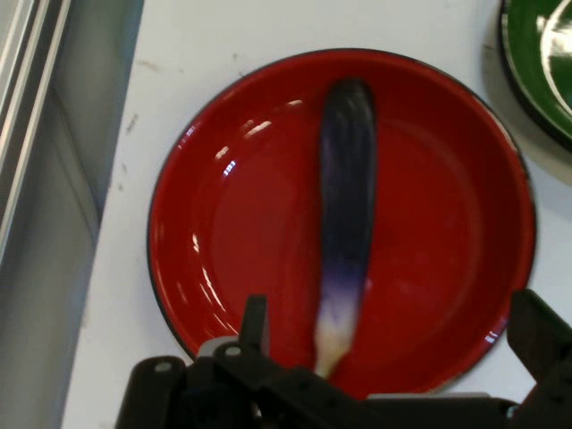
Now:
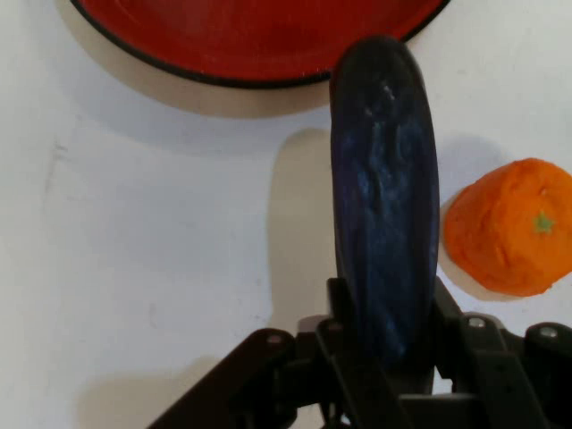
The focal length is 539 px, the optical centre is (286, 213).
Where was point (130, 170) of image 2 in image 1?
out of view
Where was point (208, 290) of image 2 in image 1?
out of view
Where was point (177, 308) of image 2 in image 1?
out of view
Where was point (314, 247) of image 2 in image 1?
out of view
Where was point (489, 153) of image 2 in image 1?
out of view
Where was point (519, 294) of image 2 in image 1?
out of view
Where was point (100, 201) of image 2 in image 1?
out of view
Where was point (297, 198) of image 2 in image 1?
out of view
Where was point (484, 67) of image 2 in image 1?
out of view
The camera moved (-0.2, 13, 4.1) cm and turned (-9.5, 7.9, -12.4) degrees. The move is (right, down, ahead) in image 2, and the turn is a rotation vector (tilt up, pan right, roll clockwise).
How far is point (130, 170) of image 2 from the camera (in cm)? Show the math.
Match in image 1: out of view, so can't triangulate
Depth by eye ≈ 30.0 cm
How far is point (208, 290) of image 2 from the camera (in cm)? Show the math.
Match in image 1: out of view, so can't triangulate
Depth by eye ≈ 28.5 cm
